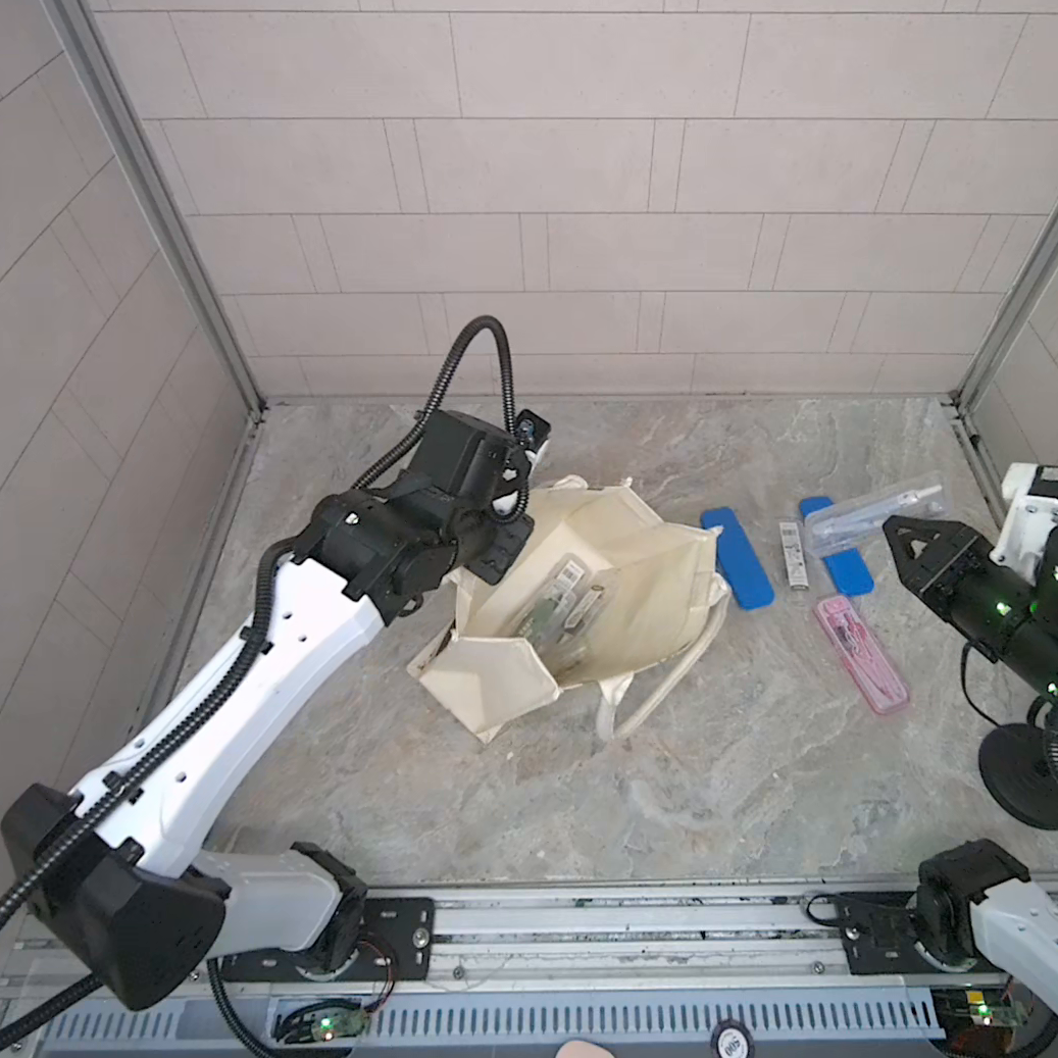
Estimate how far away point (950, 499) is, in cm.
108.3
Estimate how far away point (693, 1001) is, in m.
0.703
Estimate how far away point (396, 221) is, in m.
1.004
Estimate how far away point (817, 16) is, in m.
0.825
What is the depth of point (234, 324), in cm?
112.4
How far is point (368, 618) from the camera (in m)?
0.472
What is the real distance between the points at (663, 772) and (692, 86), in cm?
79.2
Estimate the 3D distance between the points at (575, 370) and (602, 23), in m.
0.514
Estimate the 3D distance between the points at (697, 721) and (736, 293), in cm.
60.1
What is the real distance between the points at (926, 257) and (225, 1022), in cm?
119.5
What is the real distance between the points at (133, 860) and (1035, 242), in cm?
117.6
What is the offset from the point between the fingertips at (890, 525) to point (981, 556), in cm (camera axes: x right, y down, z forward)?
2.1, 1.2, -10.6
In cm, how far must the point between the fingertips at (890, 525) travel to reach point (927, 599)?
11.3
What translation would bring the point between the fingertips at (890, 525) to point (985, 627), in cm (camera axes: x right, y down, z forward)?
2.3, 6.3, -10.9
